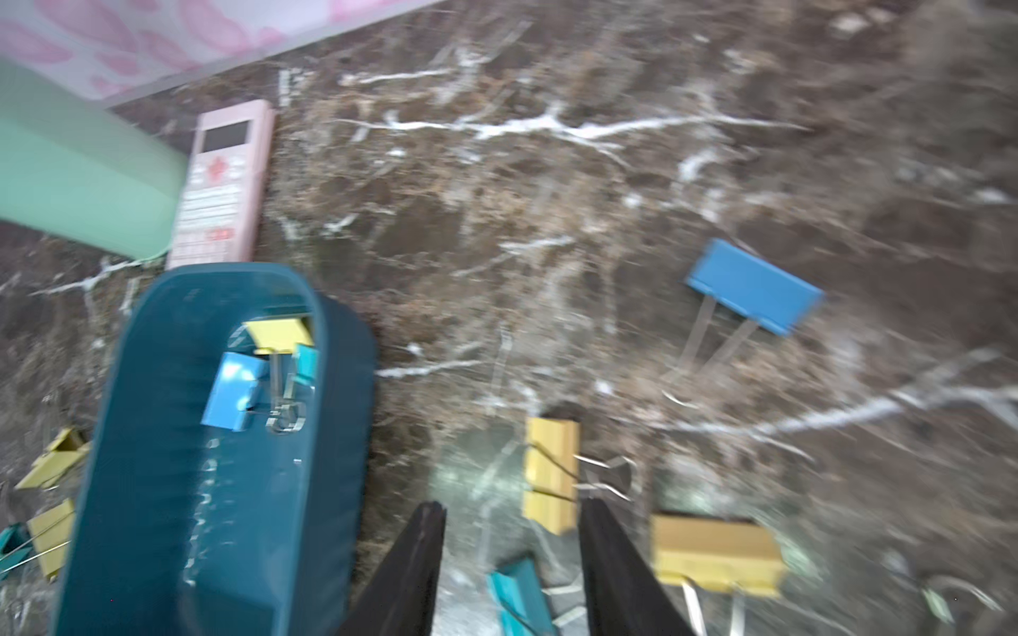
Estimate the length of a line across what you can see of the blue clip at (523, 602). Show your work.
Physical size ≈ 2.4 cm
Edges: (499, 611), (543, 596)
Apparent size = √((543 - 499)² + (611 - 596)²) = 46 px
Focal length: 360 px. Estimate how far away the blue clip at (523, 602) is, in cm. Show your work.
Distance from the camera = focal length · physical size / apparent size = 360 · 2.4 / 46 = 18.8 cm
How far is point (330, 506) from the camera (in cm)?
19.0
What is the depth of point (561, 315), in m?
0.217
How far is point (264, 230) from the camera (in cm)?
30.4
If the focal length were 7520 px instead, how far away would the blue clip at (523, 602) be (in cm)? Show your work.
Distance from the camera = focal length · physical size / apparent size = 7520 · 2.4 / 46 = 392.3 cm
